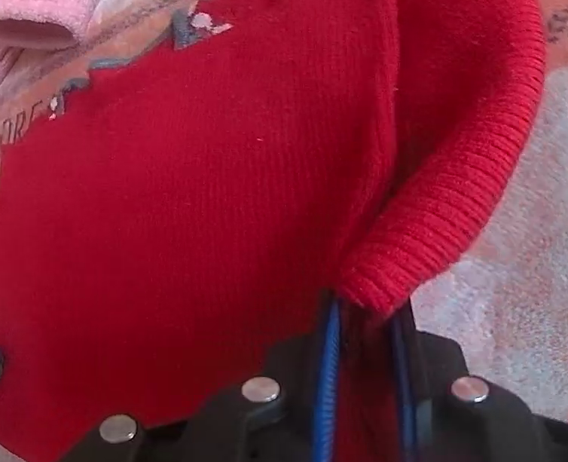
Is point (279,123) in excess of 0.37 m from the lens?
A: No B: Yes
A

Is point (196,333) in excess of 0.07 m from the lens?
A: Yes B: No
A

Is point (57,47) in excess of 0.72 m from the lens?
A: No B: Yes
A

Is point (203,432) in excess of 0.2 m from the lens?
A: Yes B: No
B

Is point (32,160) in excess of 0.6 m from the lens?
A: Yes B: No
B

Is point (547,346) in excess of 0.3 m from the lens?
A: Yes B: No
B

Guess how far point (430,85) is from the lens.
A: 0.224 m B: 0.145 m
B

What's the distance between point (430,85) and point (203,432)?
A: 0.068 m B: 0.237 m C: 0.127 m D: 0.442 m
C

